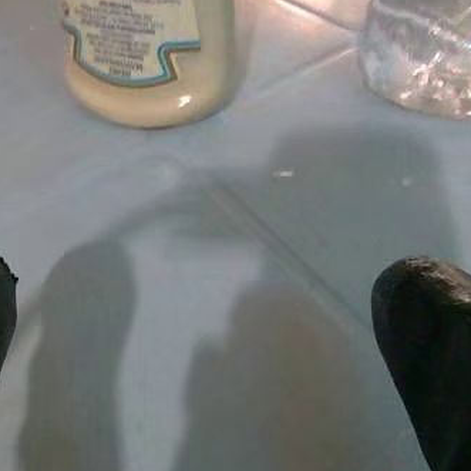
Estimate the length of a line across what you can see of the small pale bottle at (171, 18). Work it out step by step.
True span ≈ 5.2 cm
Edge pixels: (63, 24), (234, 15)
Span in the image = √((234 − 63)² + (24 − 15)²) = 171 px
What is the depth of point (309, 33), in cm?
23.8
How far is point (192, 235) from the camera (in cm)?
15.8
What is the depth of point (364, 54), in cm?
20.6
